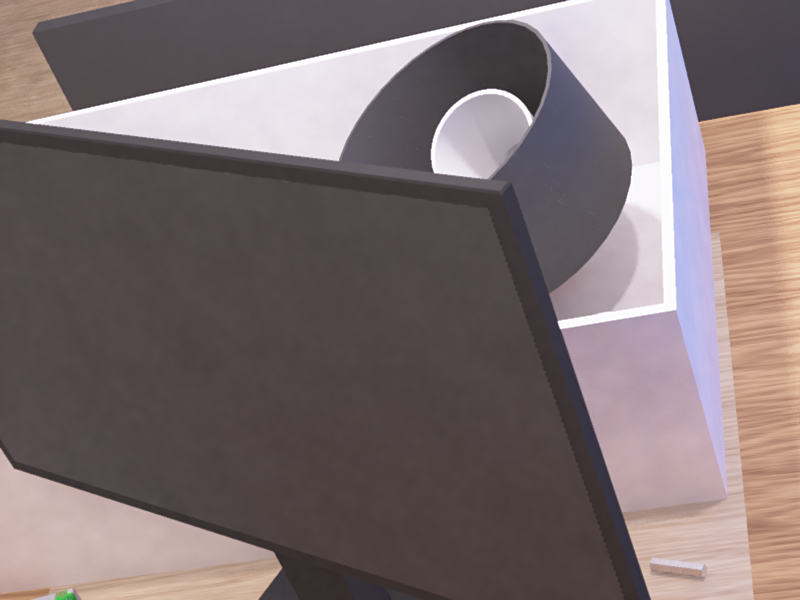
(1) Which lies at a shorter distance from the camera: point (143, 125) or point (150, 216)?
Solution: point (150, 216)
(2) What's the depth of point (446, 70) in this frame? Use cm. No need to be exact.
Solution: 127
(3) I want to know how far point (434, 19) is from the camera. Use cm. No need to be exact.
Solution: 148
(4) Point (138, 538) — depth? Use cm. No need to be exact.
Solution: 115
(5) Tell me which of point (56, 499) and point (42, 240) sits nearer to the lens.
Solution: point (42, 240)
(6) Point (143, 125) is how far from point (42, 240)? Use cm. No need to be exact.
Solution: 56
